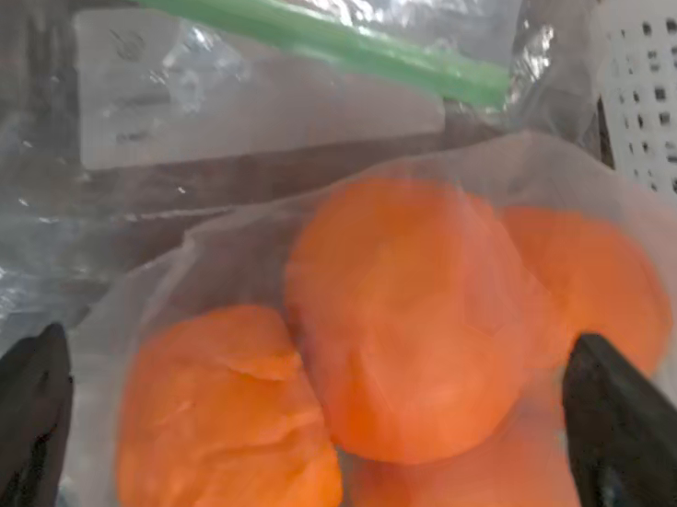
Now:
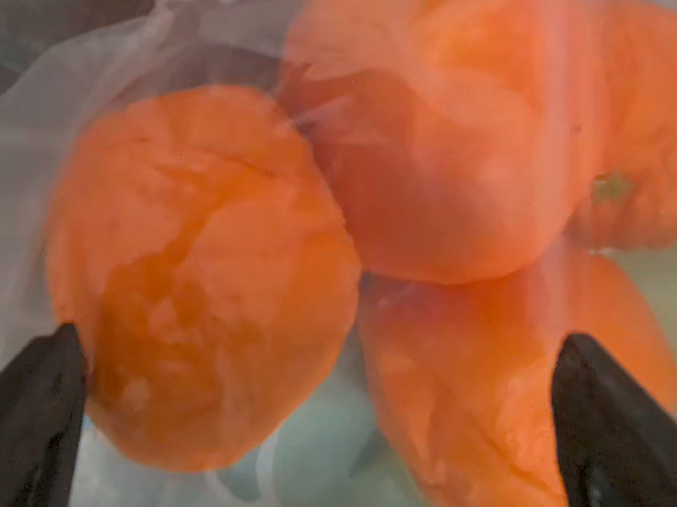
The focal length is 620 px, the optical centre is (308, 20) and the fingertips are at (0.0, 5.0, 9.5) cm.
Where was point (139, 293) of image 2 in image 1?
[177, 485]
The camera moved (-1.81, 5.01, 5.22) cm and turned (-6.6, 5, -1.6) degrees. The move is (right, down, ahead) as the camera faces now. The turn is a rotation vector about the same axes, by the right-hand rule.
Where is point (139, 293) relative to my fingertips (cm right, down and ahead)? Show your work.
In image 1: (177, 485)
Lens distortion: small, but non-square pixels can throw off triangulation
Depth ≈ 10.0 cm
Right of the camera ≈ -2.7 cm
Down from the camera ≈ 4.1 cm
From the fingertips = (right, down, depth) - fingertips = (-2.7, 4.1, 10.0) - (0.0, 5.0, 9.5) = (-2.7, -0.9, 0.5) cm
Between the fingers? maybe
